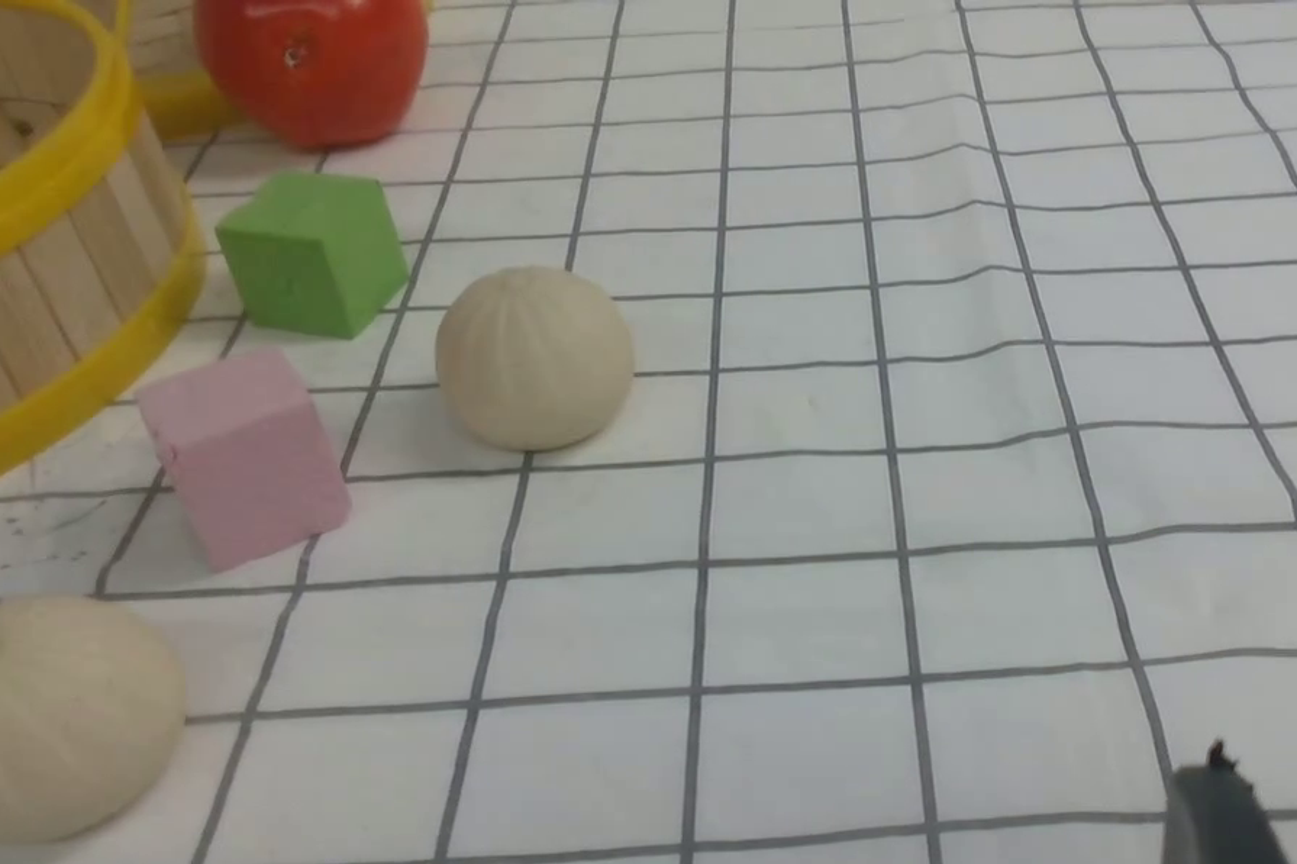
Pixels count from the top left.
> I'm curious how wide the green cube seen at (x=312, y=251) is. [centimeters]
4.8 cm.
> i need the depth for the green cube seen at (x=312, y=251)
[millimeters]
373 mm.
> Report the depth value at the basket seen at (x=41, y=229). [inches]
13.5 in.
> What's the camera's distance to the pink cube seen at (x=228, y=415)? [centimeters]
30.4 cm.
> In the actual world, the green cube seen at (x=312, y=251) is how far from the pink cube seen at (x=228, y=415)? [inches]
3.4 in.
